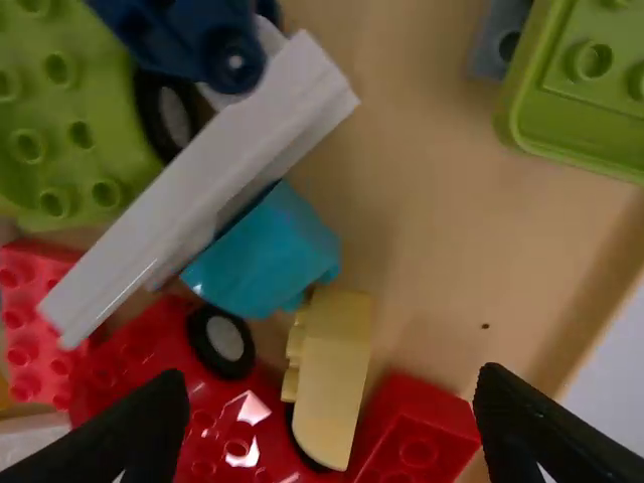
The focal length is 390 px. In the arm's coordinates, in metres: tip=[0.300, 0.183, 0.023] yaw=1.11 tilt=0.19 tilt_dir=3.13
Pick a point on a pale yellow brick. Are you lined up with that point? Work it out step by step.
Pale yellow brick: at (337, 373)
Going straight down, the gripper lands at: (336, 355)
Error right in the picture ≈ 0.000 m
Error up in the picture ≈ -0.005 m
Picture right, in the arm's axes = (cos(yaw), sin(yaw)) = (cos(1.11), sin(1.11)) = (0.445, 0.896)
Picture up, in the arm's axes = (-sin(yaw), cos(yaw)) = (-0.896, 0.445)
Move = error right × picture right + error up × picture up = 0.000 × (0.445, 0.896) + (-0.005) × (-0.896, 0.445) = (0.004, -0.002) m
Target = tip + move = (0.300, 0.183) + (0.004, -0.002) = (0.304, 0.181) m
Distance to move = √(0.004² + (-0.002)²) = 0.004 m
Lined up (within 0.02 m)? 0.004 < 0.02, so yes
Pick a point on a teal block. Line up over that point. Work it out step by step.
Teal block: at (264, 253)
Going straight down, the gripper lands at: (336, 355)
Error right in the picture ≈ -0.020 m
Error up in the picture ≈ 0.028 m
Picture right, in the arm's axes = (cos(yaw), sin(yaw)) = (cos(1.11), sin(1.11)) = (0.445, 0.896)
Picture up, in the arm's axes = (-sin(yaw), cos(yaw)) = (-0.896, 0.445)
Move = error right × picture right + error up × picture up = -0.020 × (0.445, 0.896) + 0.028 × (-0.896, 0.445) = (-0.034, -0.005) m
Target = tip + move = (0.300, 0.183) + (-0.034, -0.005) = (0.266, 0.178) m
Distance to move = √((-0.034)² + (-0.005)²) = 0.034 m
Lined up before the move (within 0.02 m)? 0.034 ≥ 0.02, so no
